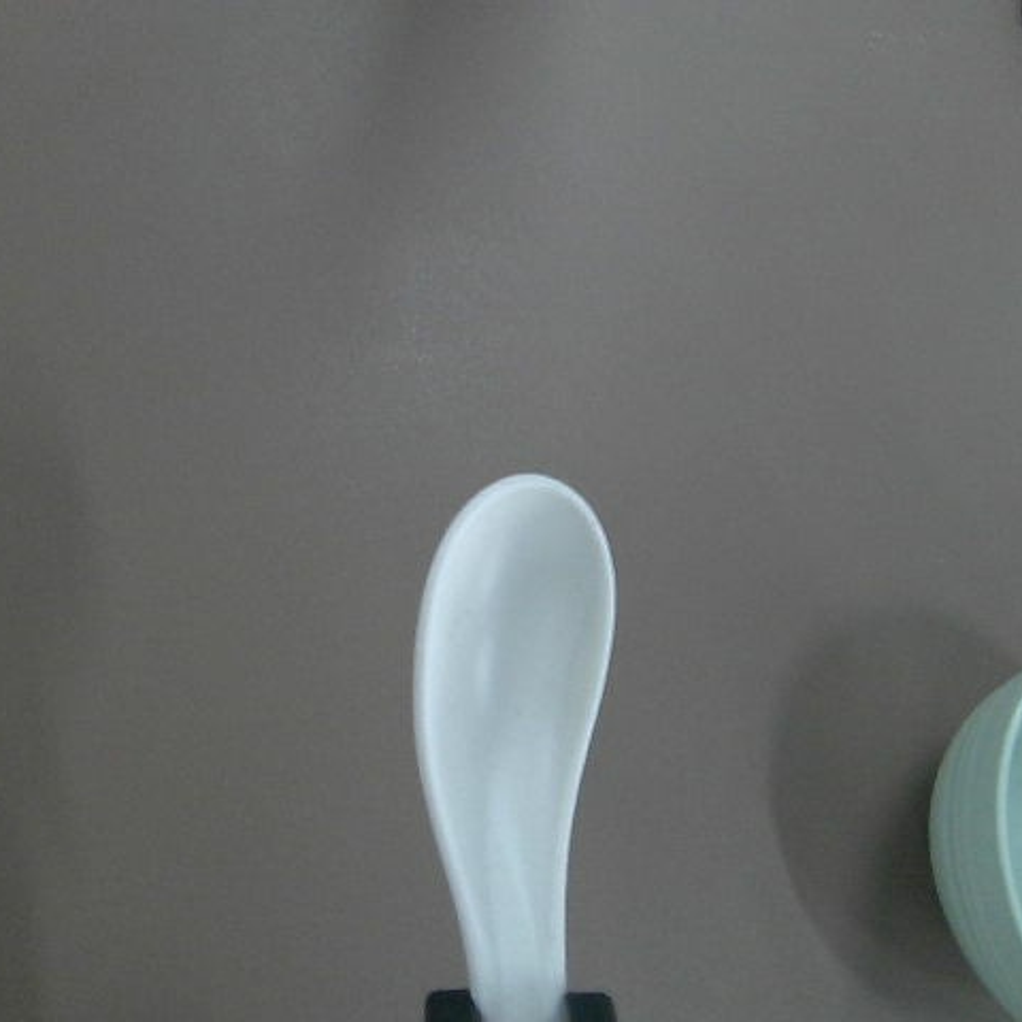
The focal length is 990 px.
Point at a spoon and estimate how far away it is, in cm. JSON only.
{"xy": [518, 605], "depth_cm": 18.3}
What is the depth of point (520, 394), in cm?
33.2
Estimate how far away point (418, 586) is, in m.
0.300
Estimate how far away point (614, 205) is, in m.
0.371
